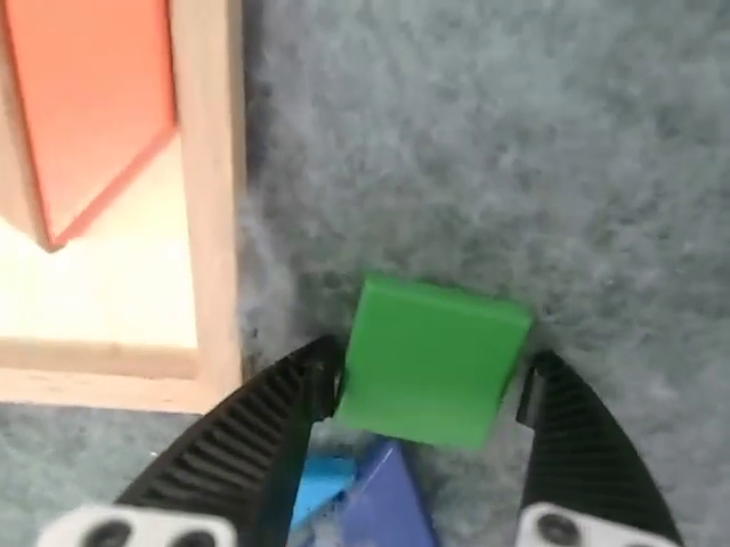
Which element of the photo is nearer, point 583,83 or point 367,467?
point 583,83

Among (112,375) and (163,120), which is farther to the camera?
(112,375)

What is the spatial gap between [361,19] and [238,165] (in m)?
0.03

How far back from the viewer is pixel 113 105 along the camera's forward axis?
0.295ft

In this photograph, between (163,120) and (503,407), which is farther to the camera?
(503,407)

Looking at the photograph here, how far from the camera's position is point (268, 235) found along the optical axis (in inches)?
4.21

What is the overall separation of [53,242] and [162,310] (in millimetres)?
25

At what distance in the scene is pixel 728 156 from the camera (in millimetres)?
96

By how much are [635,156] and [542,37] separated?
2.9 cm

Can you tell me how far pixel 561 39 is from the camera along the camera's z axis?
0.09 metres

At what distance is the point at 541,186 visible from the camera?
0.329ft

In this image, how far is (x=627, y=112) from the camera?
94mm

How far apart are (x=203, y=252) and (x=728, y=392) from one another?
11.9 cm

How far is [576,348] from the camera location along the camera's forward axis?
0.375 ft

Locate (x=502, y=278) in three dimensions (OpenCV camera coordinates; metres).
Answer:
(0.030, 0.002, 0.109)

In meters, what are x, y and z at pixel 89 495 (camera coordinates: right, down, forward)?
(-0.073, 0.061, 0.140)

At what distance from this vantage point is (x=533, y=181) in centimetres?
10.0

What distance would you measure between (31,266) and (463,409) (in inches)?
3.87

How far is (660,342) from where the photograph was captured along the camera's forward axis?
0.11 m

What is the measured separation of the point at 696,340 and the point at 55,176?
133mm

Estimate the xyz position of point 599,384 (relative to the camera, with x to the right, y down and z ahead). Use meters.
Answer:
(0.054, 0.027, 0.118)
